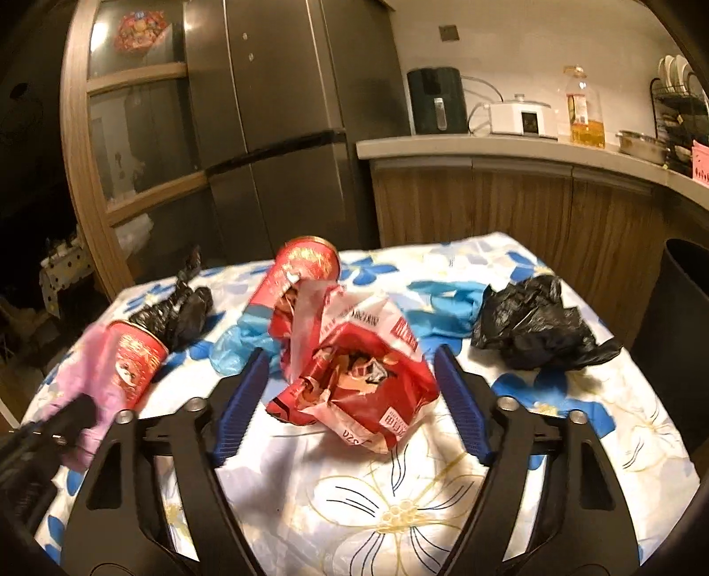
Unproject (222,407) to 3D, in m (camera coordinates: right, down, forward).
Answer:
(-0.041, 0.040, 0.073)

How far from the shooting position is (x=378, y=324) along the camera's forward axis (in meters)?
0.136

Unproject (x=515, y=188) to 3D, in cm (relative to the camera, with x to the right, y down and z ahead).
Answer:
(44.5, -25.4, 60.3)

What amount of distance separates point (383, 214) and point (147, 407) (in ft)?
2.684

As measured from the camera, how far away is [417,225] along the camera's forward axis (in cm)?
81.7

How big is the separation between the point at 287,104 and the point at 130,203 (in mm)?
739

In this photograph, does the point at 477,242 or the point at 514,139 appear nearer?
the point at 477,242

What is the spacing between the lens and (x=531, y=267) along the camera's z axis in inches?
11.61

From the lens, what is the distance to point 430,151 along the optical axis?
0.662m

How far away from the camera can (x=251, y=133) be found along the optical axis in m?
0.777

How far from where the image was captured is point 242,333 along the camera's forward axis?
7.46 inches

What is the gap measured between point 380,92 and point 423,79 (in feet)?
0.595

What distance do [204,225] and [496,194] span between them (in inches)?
48.82

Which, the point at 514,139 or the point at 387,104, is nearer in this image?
the point at 514,139

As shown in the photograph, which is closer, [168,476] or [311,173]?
[168,476]

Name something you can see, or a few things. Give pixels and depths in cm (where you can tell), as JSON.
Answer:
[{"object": "wooden counter", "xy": [510, 151], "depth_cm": 55.0}, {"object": "crumpled red snack wrapper", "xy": [355, 368], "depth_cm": 12.7}, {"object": "steel fridge", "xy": [288, 133], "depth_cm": 71.4}, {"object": "black trash bin", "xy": [678, 337]}]

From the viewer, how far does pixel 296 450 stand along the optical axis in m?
0.135

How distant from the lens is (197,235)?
1152 millimetres
